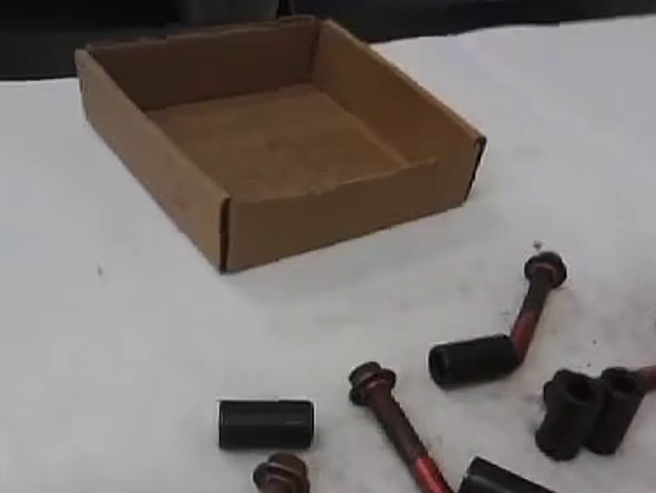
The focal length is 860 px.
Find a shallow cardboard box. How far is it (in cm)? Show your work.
Location: (341, 207)
Endpoints: (125, 163), (460, 116)
Apparent span = √((460 - 125)² + (163 - 116)²) = 338 px
Physical span ≈ 17.4 cm
Distance from the camera = focal length · physical span / apparent span = 860 · 17.4 / 338 = 44.3 cm
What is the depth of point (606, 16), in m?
0.731
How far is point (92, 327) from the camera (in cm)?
34.8
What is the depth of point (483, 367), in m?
0.351
